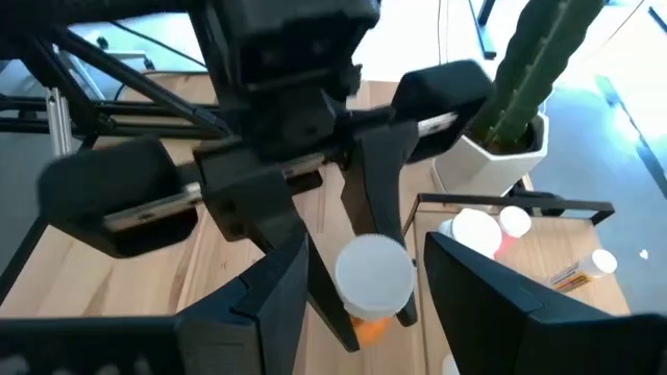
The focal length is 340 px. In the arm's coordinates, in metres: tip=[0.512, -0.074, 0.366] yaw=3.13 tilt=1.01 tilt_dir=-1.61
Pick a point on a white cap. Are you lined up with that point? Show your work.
White cap: pixel (373, 272)
Where the gripper would land if it went straight down: (371, 246)
Offset right in the picture ~ 0.000 m
Offset up in the picture ~ -0.009 m
Picture right, in the arm's axes = (cos(yaw), sin(yaw)) = (cos(3.13), sin(3.13)) = (-1.000, 0.012)
Picture up, in the arm's axes = (-sin(yaw), cos(yaw)) = (-0.012, -1.000)
Move = offset right * picture right + offset up * picture up = 0.000 * (-1.000, 0.012) + (-0.009) * (-0.012, -1.000) = (0.000, 0.009) m
Goal = tip + move = (0.512, -0.074) + (0.000, 0.009) = (0.512, -0.065) m
Distance to move = sqrt(0.000**2 + 0.009**2) = 0.009 m
Lined up (within 0.02 m)? 0.009 < 0.02, so yes
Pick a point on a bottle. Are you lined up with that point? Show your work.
Bottle: pixel (473, 229)
Where the gripper would land if it went straight down: (371, 246)
Offset right in the picture ~ 0.100 m
Offset up in the picture ~ 0.083 m
Picture right, in the arm's axes = (cos(yaw), sin(yaw)) = (cos(3.13), sin(3.13)) = (-1.000, 0.012)
Picture up, in the arm's axes = (-sin(yaw), cos(yaw)) = (-0.012, -1.000)
Move = offset right * picture right + offset up * picture up = 0.100 * (-1.000, 0.012) + 0.083 * (-0.012, -1.000) = (-0.101, -0.082) m
Goal = tip + move = (0.512, -0.074) + (-0.101, -0.082) = (0.411, -0.156) m
Distance to move = sqrt((-0.101)**2 + (-0.082)**2) = 0.130 m
Lined up (within 0.02 m)? 0.130 >= 0.02, so no
